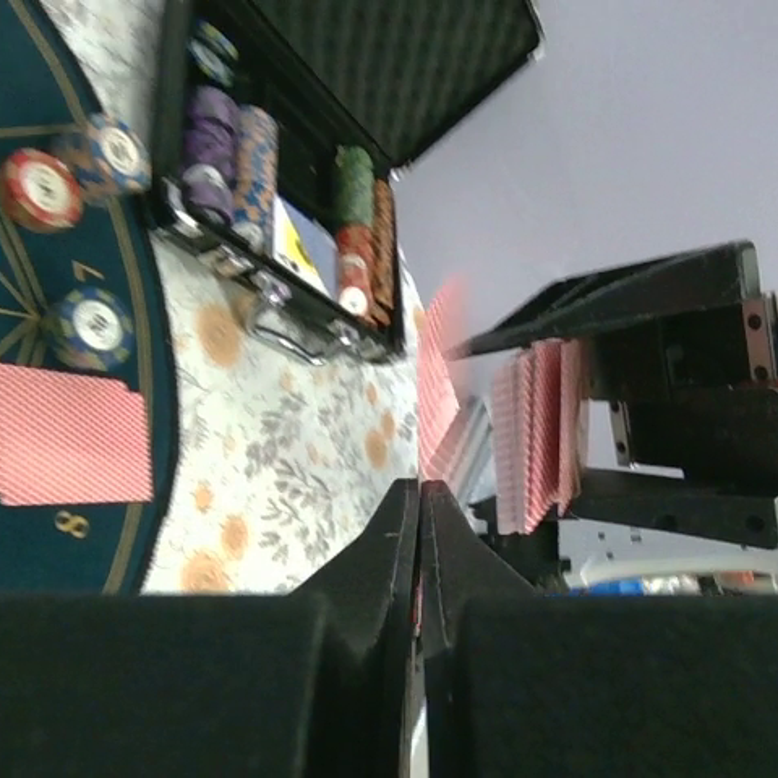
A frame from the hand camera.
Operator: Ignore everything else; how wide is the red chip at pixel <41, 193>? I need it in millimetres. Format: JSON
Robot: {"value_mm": 39}
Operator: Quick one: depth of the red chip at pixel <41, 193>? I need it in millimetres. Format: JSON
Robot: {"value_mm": 363}
